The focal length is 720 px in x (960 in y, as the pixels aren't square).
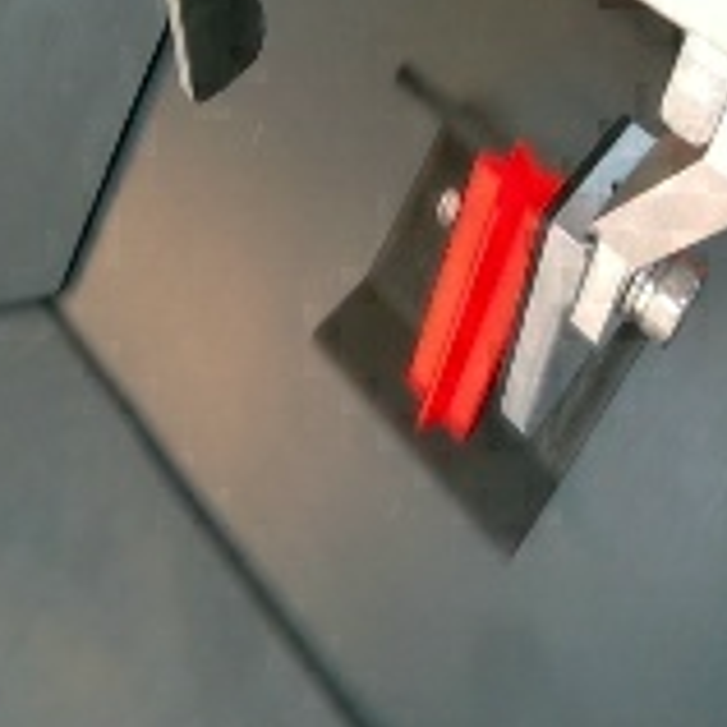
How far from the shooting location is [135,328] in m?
0.44

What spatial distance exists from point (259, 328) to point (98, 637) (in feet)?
0.50

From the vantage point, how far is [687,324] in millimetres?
314

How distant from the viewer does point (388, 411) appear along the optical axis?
13.08 inches

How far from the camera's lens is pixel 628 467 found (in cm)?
32.6

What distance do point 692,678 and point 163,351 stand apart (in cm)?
30.6

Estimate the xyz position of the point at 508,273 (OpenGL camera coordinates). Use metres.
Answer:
(0.054, 0.026, -0.273)

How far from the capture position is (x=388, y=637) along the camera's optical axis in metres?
0.38

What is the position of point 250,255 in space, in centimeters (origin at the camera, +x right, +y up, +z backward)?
(-6.4, 4.6, -40.1)

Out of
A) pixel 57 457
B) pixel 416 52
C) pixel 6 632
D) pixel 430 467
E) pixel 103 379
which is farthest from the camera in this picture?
pixel 103 379

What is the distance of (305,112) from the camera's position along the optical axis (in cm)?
38.2

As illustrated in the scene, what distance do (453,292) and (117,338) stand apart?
24.3 centimetres

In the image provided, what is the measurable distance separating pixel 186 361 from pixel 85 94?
0.436 feet

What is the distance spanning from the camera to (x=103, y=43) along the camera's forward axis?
1.328ft

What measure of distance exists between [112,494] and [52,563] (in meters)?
0.04

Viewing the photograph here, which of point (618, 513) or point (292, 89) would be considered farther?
point (292, 89)

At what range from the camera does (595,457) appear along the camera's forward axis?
0.33 m

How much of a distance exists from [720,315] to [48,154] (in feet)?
1.21

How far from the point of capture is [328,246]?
0.38 metres

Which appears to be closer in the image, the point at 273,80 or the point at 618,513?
the point at 618,513

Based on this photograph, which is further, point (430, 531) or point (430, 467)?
point (430, 531)

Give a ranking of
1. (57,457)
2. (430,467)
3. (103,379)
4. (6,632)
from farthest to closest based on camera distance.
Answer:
(103,379), (57,457), (6,632), (430,467)

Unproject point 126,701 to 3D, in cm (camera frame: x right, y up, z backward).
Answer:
(-12.4, -13.3, -37.2)
